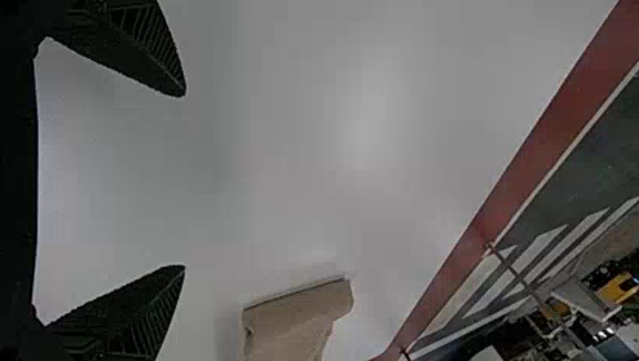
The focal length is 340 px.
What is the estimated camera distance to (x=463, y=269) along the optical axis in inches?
144.35

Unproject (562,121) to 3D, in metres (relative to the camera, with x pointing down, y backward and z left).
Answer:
(-0.407, -2.275, -1.664)

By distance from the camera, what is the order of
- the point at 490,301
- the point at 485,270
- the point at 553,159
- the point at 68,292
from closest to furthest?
the point at 68,292 < the point at 553,159 < the point at 485,270 < the point at 490,301

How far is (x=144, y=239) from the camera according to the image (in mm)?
306

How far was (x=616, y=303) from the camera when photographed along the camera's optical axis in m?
6.31

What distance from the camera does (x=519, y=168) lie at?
2506mm

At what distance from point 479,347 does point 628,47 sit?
25.240 ft

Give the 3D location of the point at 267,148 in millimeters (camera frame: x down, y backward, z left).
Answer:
(-28, -296, 46)

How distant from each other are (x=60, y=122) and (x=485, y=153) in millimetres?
454

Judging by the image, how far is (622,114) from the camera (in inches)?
104.72

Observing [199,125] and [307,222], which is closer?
[199,125]

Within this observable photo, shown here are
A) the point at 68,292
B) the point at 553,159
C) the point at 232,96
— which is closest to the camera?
the point at 232,96

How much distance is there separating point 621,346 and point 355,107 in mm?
12596

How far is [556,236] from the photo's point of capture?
14.409 ft

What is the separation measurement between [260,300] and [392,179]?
0.25m

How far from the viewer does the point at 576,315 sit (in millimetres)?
7069

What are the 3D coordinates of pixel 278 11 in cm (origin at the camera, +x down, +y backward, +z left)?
(-11.2, -22.0, 2.7)

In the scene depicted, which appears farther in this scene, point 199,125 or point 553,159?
point 553,159

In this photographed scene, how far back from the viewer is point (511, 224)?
3.30 m

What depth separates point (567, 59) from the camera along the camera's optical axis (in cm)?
37.8

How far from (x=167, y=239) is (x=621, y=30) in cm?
251.7

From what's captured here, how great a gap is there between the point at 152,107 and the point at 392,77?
197 millimetres

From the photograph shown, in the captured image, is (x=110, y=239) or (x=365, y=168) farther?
(x=365, y=168)
